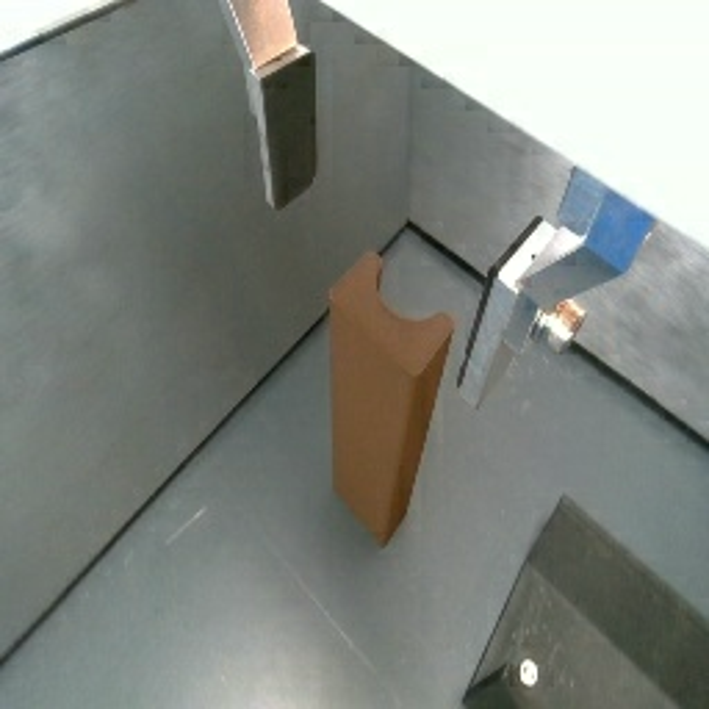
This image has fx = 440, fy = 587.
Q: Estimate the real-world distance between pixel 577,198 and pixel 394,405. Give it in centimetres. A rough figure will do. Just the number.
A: 11
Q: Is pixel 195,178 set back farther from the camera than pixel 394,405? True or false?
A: True.
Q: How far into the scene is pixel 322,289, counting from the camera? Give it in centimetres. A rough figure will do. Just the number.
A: 37
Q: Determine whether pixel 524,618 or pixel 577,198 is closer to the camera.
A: pixel 577,198
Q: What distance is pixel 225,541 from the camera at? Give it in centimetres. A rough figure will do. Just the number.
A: 29
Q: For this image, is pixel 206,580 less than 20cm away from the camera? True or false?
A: False.
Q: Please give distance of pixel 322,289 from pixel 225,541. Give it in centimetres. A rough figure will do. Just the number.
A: 17
